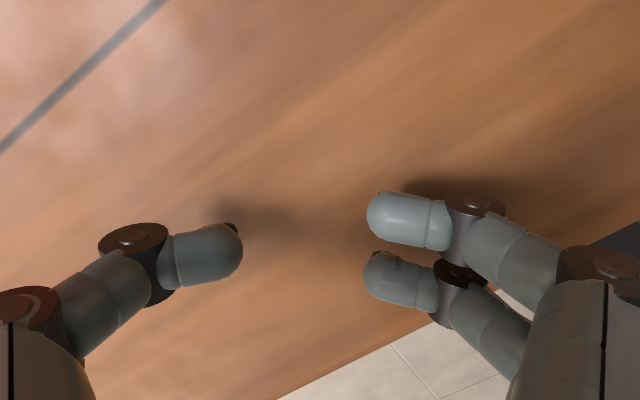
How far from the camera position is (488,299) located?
0.310 feet

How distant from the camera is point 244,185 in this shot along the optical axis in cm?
12.7

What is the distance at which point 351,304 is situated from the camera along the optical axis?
0.493 feet

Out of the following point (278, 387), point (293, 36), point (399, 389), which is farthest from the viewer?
point (399, 389)

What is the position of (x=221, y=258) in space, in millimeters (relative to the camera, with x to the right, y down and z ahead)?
(-29, 17, 102)

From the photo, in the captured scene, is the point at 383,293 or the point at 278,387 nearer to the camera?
the point at 383,293

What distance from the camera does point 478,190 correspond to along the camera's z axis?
0.422ft

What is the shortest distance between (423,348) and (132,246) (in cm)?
129.6

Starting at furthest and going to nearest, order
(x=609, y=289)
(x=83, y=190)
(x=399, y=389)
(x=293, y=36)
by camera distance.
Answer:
1. (x=399, y=389)
2. (x=83, y=190)
3. (x=293, y=36)
4. (x=609, y=289)

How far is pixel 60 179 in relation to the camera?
12.6cm

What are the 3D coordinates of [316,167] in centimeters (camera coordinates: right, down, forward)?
(-0.1, -1.2, 12.4)

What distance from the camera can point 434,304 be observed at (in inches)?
4.14

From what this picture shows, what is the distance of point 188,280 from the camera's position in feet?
0.333

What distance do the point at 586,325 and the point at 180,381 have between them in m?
0.173

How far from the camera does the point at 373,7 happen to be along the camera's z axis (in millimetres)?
104

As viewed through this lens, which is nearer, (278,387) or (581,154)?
(581,154)

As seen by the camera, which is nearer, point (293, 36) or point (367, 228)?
point (293, 36)

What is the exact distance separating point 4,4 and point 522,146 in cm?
16.8

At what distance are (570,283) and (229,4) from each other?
0.110m

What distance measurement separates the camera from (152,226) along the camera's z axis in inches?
4.16

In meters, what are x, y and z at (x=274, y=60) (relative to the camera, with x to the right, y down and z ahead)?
(-0.014, -0.044, 0.109)

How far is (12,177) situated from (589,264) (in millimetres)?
174

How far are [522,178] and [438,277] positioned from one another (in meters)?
0.054
